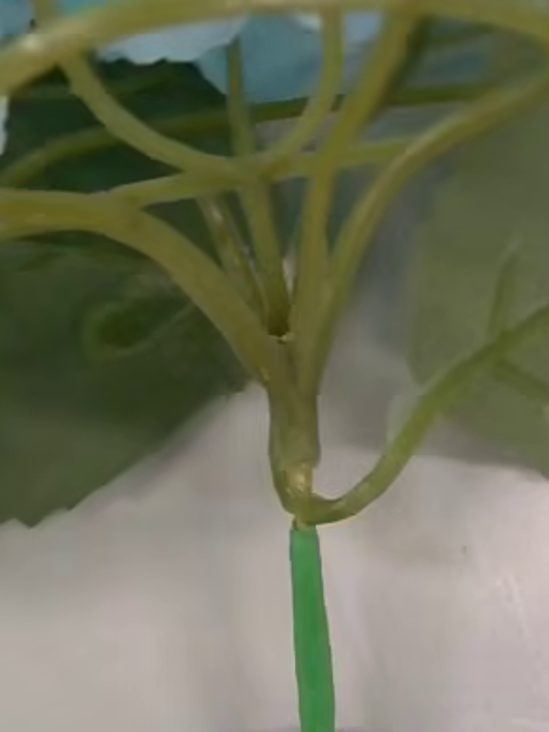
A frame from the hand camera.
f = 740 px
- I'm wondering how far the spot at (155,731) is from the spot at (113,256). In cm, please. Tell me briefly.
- My estimate is 6.6 cm.
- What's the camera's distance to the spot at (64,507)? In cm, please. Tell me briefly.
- Depth: 10.4 cm.
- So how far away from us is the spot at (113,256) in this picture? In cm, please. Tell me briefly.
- Approximately 9.5 cm.
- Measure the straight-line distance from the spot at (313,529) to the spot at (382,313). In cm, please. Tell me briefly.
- Just about 2.9 cm.
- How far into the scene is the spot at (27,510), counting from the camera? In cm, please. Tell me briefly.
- It's 10.4 cm away.
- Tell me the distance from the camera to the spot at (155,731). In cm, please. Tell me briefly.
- Looks like 10.3 cm.
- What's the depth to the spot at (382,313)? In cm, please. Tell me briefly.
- Roughly 9.5 cm from the viewpoint.
